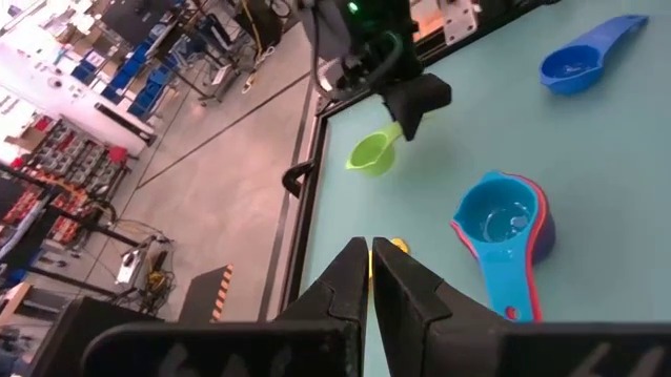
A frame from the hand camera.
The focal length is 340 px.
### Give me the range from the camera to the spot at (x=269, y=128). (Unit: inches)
128.8in

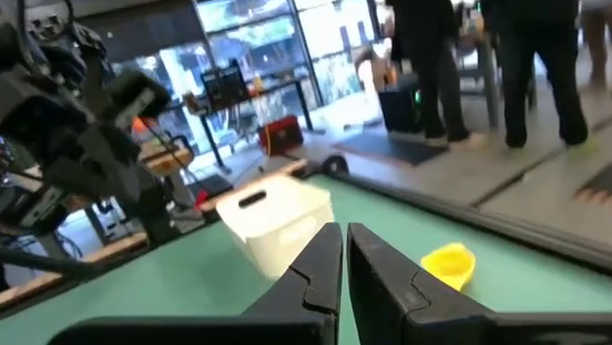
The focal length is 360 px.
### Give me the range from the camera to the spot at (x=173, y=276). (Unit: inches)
22.7in

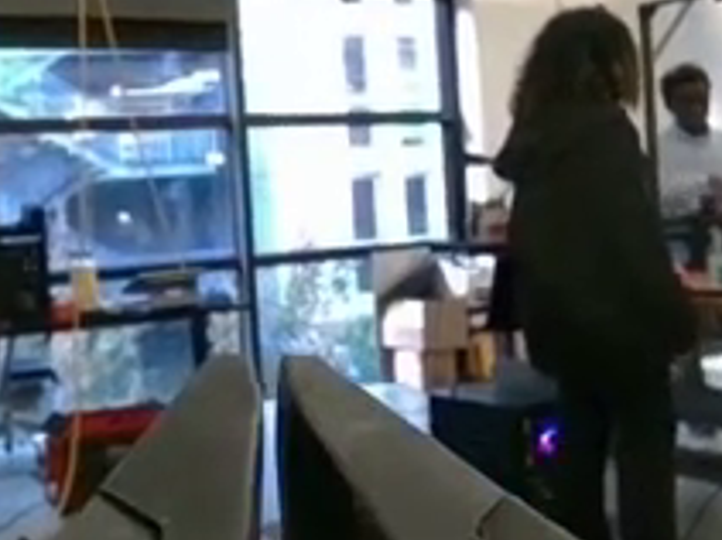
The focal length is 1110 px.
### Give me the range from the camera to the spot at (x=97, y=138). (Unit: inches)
196.4in

